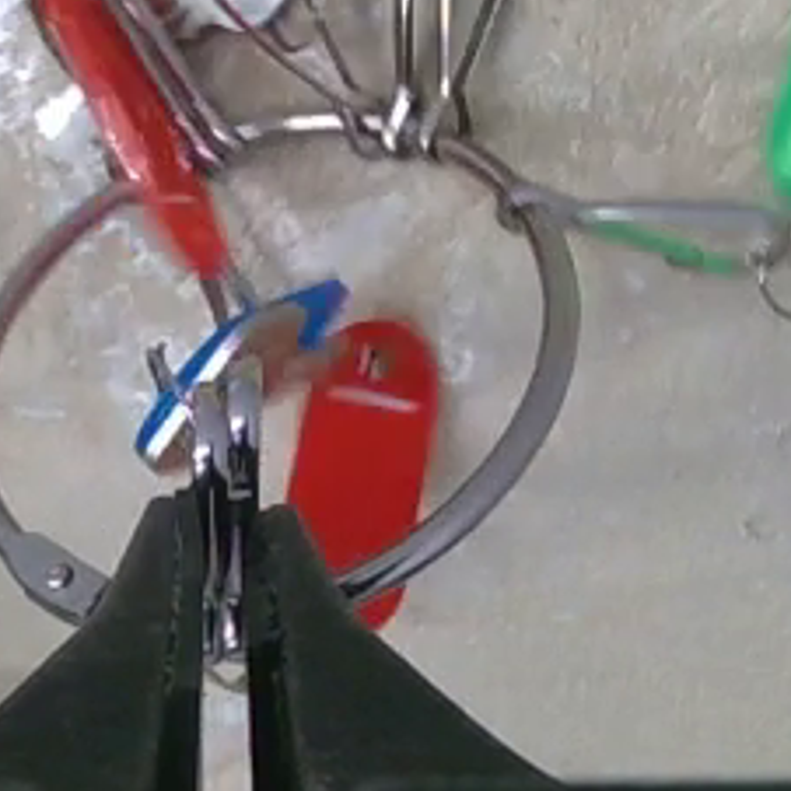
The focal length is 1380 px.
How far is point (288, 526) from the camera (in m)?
0.131
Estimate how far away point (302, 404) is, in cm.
21.5
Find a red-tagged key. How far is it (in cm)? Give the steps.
Position in the image: (372, 407)
Endpoints: (299, 431), (429, 457)
Size in the image = sqrt((429 - 299)^2 + (457 - 431)^2) = 133 px
Physical size: about 2.0 cm
Distance = focal length * physical size / size in the image = 1380 * 2.0 / 133 = 20.8 cm
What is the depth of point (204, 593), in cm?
11.2
